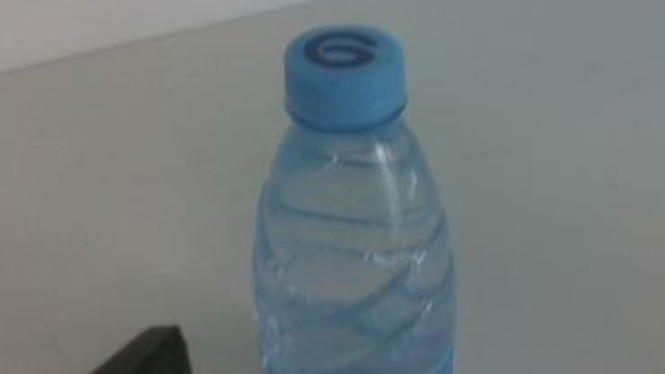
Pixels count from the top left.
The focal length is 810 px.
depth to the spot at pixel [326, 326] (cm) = 24.9
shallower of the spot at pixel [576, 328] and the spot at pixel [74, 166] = spot at pixel [576, 328]
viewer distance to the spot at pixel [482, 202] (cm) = 41.9
